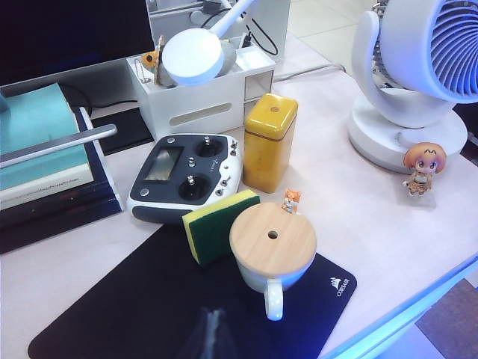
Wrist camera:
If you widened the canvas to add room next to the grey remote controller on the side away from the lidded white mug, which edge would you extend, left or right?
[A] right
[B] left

B

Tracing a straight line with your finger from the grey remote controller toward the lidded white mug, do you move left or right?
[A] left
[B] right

B

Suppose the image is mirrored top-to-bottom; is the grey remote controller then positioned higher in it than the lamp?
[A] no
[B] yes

B

